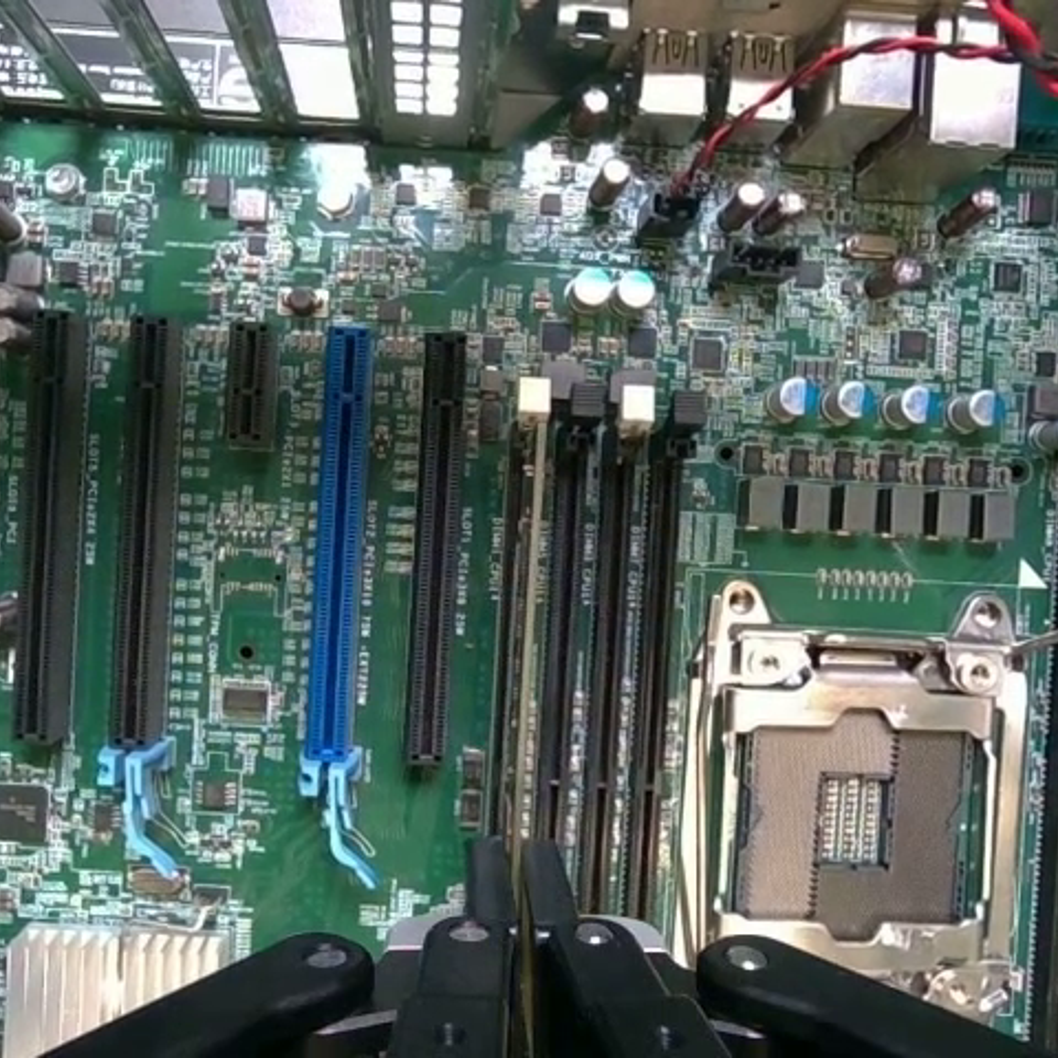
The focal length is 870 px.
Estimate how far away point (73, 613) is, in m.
0.187
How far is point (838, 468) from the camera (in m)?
0.193
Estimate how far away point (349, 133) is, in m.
0.187
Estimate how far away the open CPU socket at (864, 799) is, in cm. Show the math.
Actual size: about 7.8 cm
Opposite edges: (687, 787), (1021, 810)
Size in pixels = sqrt((1021 - 687)^2 + (810 - 787)^2) = 335 px
Distance = focal length * actual size / size in pixels = 870 * 7.8 / 335 = 20.3 cm
